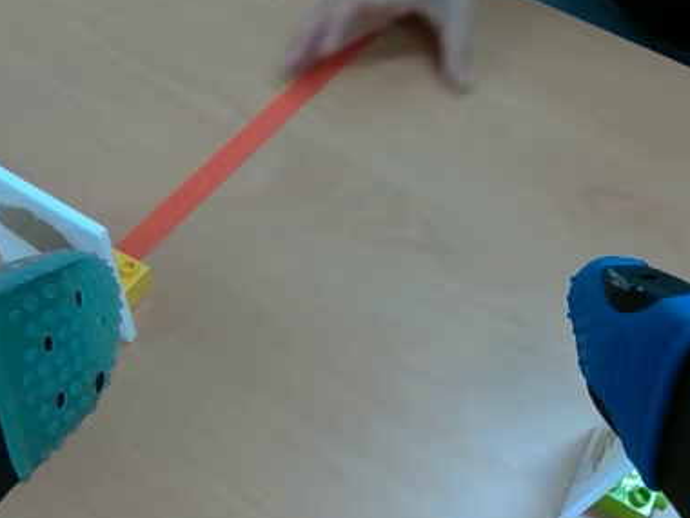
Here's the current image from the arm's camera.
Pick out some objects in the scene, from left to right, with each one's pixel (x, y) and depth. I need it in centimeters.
- yellow toy brick: [135, 277], 40.1 cm
- red tape strip: [171, 211], 45.4 cm

